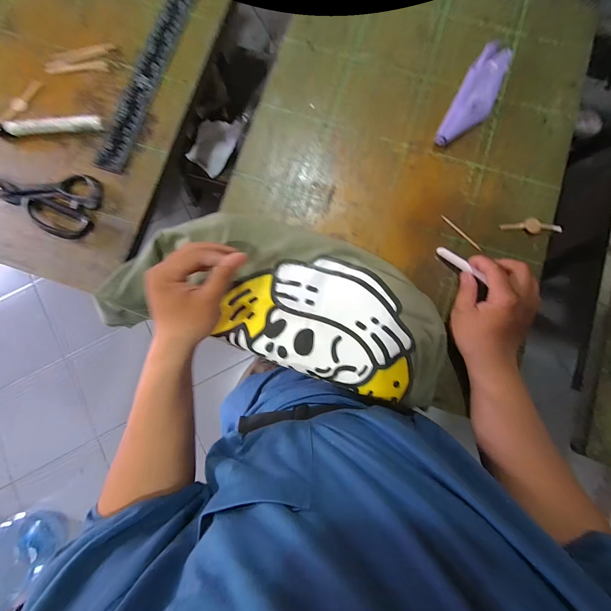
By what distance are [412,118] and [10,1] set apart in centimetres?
60.8

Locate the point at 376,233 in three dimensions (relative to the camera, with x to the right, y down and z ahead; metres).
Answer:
(0.088, -0.090, 0.330)

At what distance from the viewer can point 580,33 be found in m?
0.359

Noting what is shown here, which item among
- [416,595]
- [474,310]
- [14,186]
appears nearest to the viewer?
[416,595]

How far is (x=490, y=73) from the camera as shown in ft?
1.145

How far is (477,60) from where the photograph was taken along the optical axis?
355 millimetres

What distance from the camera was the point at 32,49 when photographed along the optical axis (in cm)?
37.6

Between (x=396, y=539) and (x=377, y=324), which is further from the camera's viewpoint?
(x=377, y=324)

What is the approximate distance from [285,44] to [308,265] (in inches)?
12.42

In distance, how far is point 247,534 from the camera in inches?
6.50

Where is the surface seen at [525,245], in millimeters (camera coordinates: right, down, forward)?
(268, -73, 323)

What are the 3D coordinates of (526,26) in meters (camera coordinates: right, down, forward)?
(0.308, -0.388, 0.369)

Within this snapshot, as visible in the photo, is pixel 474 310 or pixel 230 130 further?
pixel 230 130

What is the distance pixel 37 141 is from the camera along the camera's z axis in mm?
354

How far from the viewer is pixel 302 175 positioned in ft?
1.124

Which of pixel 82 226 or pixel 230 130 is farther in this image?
pixel 230 130

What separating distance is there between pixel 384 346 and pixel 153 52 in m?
0.499

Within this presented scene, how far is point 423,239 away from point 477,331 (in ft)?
0.410

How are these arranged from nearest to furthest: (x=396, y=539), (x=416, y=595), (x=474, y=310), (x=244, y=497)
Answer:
(x=416, y=595), (x=396, y=539), (x=244, y=497), (x=474, y=310)

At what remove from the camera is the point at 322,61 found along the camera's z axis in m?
0.364

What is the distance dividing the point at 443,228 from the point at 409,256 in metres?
0.056

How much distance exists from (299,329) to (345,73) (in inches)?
14.06

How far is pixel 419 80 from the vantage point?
0.358 meters
